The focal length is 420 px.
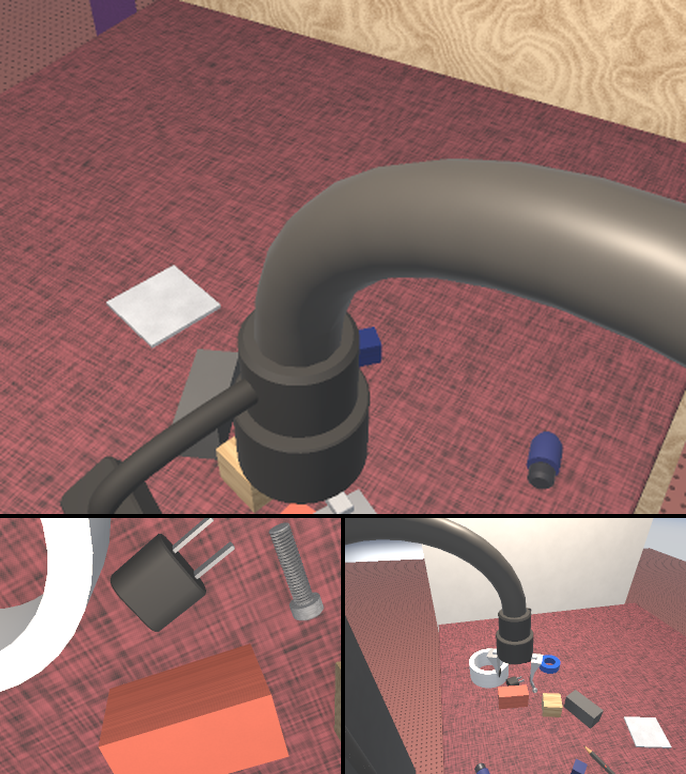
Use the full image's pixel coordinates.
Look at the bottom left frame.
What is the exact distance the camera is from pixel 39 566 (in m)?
0.169

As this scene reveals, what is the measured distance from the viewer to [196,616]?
180mm

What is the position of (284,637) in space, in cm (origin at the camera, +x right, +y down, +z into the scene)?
(5.0, -0.4, 18.5)

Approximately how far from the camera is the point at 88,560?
119 mm

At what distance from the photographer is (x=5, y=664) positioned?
133 mm

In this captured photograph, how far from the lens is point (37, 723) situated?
0.666ft

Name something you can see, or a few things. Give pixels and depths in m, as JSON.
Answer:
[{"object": "bolt", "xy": [295, 575], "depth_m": 0.163}, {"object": "block", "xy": [190, 725], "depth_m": 0.155}, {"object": "plug", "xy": [163, 579], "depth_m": 0.153}]

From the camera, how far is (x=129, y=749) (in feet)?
0.522

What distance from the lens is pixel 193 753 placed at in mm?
161

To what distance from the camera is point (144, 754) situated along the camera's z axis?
0.527 ft
